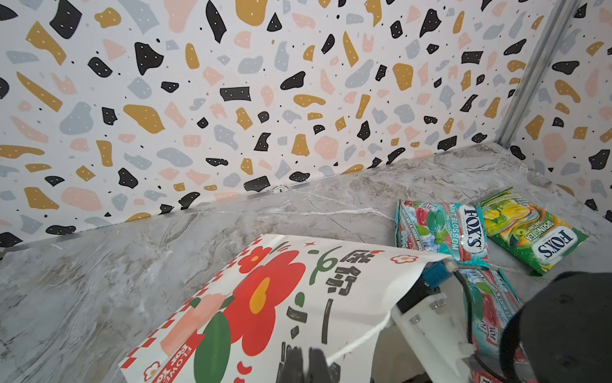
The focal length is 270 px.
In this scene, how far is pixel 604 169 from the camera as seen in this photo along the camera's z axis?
56.0 cm

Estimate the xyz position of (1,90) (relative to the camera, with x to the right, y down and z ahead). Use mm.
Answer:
(-438, -135, 410)

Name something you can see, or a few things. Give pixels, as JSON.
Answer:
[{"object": "white cord handle", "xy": [359, 341]}]

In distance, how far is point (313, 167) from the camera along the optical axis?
0.650 meters

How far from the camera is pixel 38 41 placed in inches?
15.54

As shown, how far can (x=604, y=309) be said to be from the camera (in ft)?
0.328

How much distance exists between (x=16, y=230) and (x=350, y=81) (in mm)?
699

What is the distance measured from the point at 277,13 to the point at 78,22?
0.278 metres

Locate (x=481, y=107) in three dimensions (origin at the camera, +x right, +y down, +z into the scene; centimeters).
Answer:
(43.5, -19.1, 68.7)

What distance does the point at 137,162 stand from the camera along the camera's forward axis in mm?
526

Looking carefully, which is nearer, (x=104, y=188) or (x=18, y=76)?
(x=18, y=76)

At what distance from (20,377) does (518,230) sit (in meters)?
0.777

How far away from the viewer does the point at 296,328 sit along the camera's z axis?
0.574ft

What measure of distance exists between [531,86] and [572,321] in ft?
2.483

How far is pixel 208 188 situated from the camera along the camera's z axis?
602mm

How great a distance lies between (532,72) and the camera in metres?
0.648

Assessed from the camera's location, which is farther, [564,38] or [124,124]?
[564,38]

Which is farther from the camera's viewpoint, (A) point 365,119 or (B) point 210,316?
(A) point 365,119
